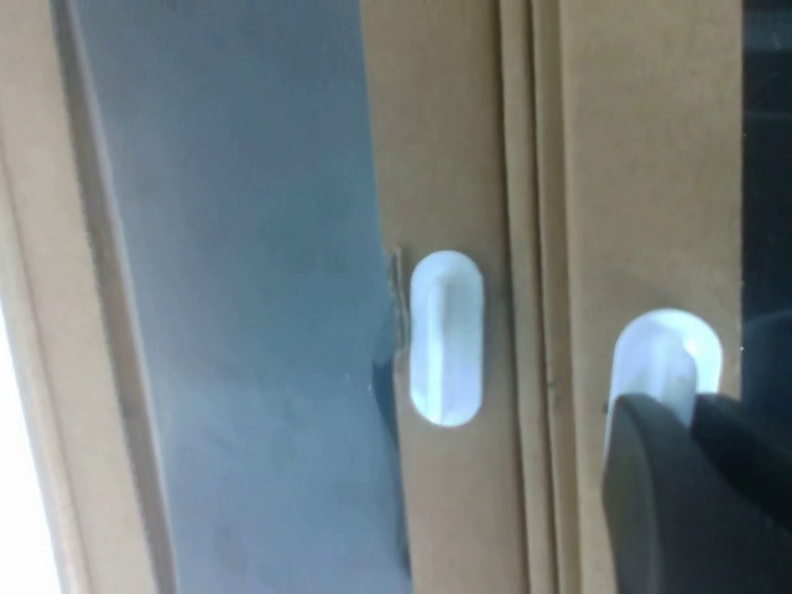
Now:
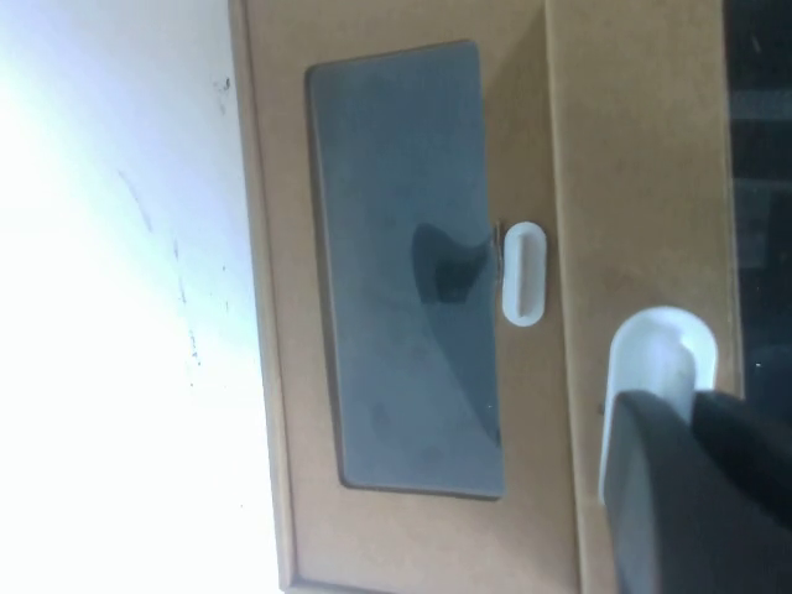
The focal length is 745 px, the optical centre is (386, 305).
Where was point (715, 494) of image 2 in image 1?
on the gripper
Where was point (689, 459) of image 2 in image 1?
on the gripper
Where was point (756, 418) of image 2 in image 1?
on the gripper
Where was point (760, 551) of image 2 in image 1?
on the gripper
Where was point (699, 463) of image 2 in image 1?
on the gripper
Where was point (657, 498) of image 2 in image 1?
on the gripper
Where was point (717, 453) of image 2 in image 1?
on the gripper
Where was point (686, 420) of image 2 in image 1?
on the gripper
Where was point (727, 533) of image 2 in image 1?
on the gripper
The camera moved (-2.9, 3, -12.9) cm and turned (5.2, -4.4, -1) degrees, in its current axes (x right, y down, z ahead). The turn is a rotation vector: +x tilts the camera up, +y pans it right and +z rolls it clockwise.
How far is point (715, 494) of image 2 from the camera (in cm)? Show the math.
In image 1: it moves with the camera, so can't triangulate
Depth by eye ≈ 7.9 cm
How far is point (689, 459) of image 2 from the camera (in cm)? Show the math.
In image 1: it moves with the camera, so can't triangulate
Depth by eye ≈ 8.8 cm
